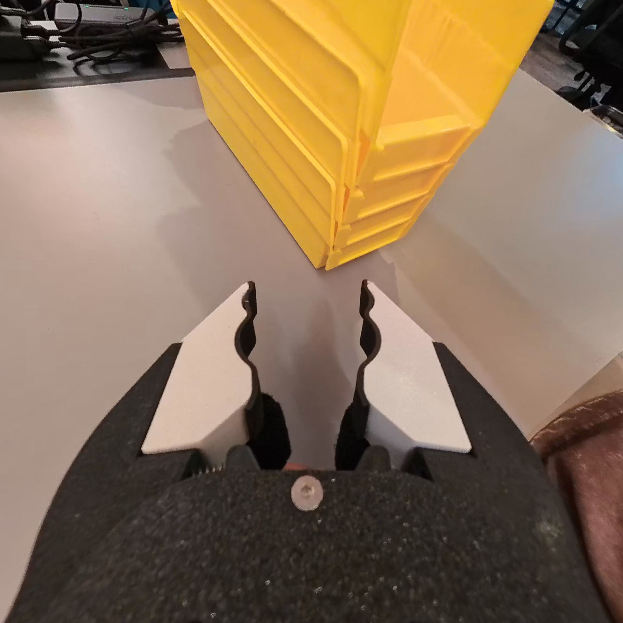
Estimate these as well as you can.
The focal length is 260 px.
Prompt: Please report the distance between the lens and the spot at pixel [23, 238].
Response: Roughly 22.8 cm.

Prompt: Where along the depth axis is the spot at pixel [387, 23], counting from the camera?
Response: Roughly 10.1 cm.

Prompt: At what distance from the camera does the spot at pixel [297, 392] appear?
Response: Roughly 20.4 cm.

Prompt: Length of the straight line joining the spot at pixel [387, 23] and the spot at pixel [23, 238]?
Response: Roughly 31.1 cm.

